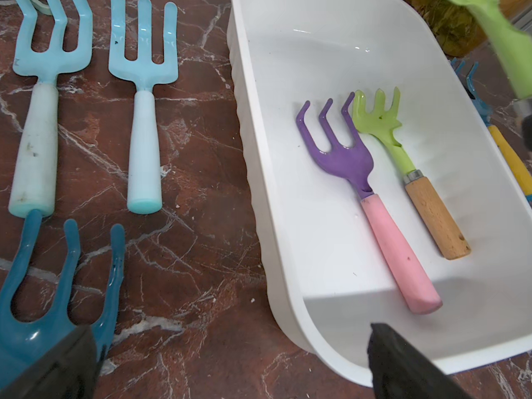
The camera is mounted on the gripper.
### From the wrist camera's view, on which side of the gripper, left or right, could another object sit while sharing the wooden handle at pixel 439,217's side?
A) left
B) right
B

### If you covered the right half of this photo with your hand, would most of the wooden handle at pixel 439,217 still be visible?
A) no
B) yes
A

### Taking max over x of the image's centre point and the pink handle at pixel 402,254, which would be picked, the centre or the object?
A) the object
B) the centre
A

